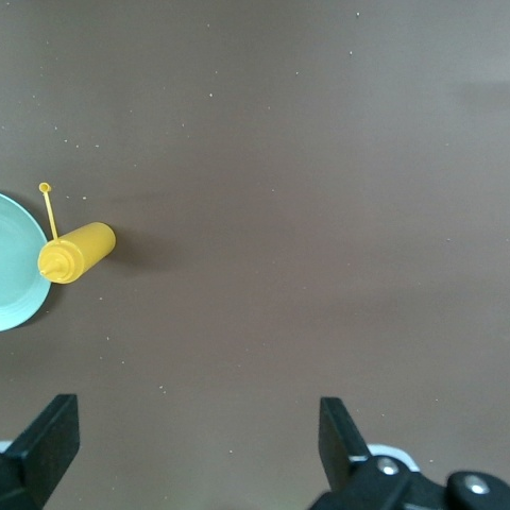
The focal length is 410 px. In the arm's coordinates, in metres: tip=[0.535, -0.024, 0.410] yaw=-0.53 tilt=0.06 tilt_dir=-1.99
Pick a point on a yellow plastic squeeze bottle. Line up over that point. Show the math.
Yellow plastic squeeze bottle: pixel (72, 252)
Spot straight below the gripper: (217, 248)
Offset right in the image: about -0.146 m
Offset up in the image: about 0.020 m
Image right, in the arm's axes = (cos(yaw), sin(yaw)) = (cos(-0.53), sin(-0.53)) = (0.863, -0.506)
Image up, in the arm's axes = (-sin(yaw), cos(yaw)) = (0.506, 0.863)
Move = offset right * image right + offset up * image up = -0.146 * (0.863, -0.506) + 0.020 * (0.506, 0.863) = (-0.116, 0.091) m
Target = tip + move = (0.535, -0.024) + (-0.116, 0.091) = (0.419, 0.067) m
Length of the move = sqrt((-0.116)^2 + 0.091^2) = 0.147 m
Lined up already (within 0.02 m)? 0.147 >= 0.02, so no
